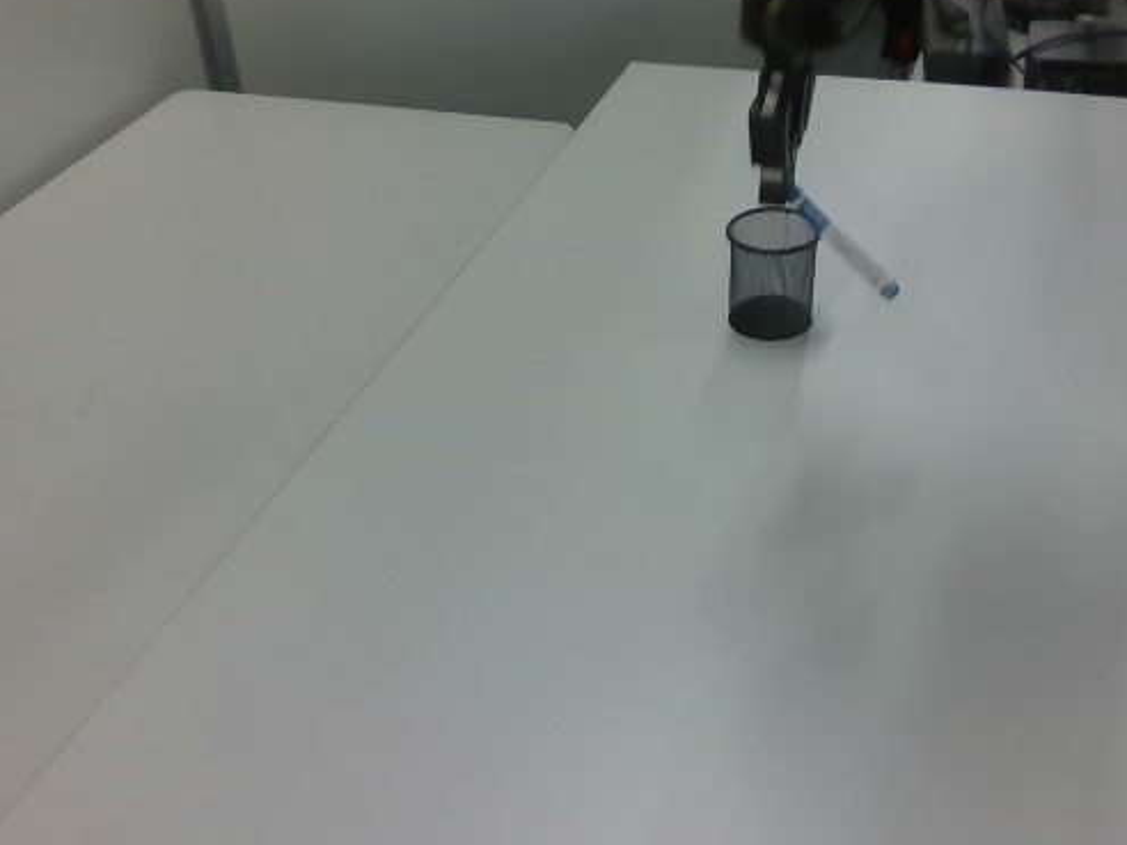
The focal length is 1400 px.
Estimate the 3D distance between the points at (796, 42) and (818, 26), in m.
0.019
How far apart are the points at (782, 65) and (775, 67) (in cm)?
0.5
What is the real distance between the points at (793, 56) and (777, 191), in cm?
11.2
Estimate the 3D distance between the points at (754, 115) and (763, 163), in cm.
6.8
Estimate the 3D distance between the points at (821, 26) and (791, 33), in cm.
2.1
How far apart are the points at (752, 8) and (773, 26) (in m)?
0.022
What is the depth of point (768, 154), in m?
1.043
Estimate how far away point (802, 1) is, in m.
0.976
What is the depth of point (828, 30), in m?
0.995
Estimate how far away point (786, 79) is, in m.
1.005
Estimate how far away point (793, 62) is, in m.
1.008
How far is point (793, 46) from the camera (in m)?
0.995
